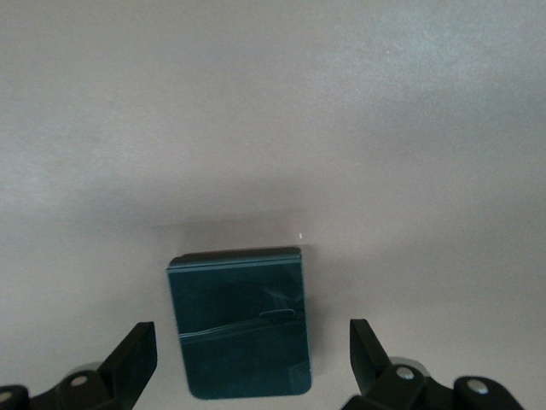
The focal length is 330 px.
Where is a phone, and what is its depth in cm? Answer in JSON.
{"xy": [242, 321], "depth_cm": 17.7}
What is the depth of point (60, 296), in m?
0.20
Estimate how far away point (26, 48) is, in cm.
17.0
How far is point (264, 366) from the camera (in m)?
0.18
